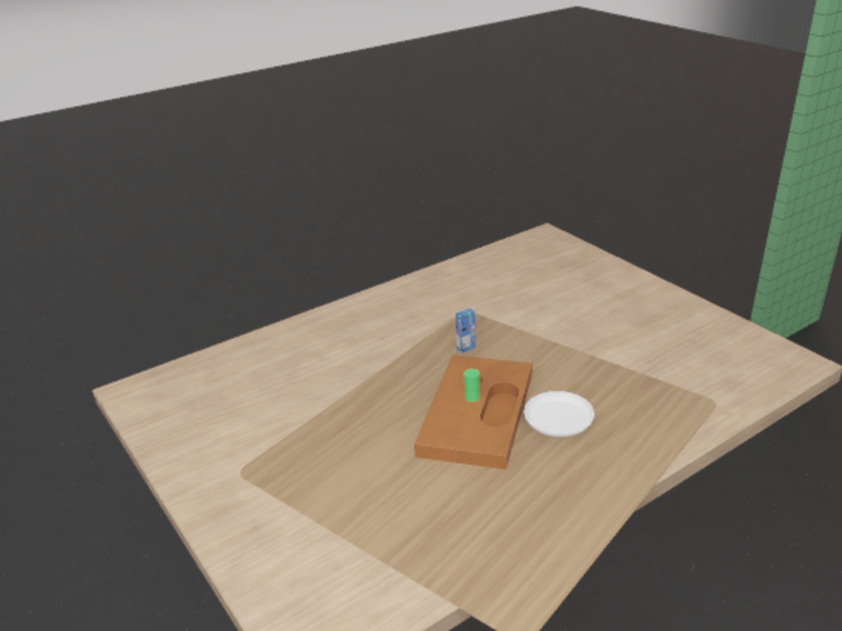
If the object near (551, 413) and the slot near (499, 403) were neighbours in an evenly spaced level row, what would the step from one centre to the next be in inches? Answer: 3
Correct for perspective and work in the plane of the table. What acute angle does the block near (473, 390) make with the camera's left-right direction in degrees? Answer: 74
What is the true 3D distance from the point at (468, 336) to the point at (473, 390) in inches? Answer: 6
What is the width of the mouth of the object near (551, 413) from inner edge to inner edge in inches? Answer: 4
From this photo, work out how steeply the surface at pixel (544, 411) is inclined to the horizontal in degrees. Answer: 2
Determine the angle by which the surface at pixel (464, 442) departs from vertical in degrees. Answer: 88
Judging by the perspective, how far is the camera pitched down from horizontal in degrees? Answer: 31
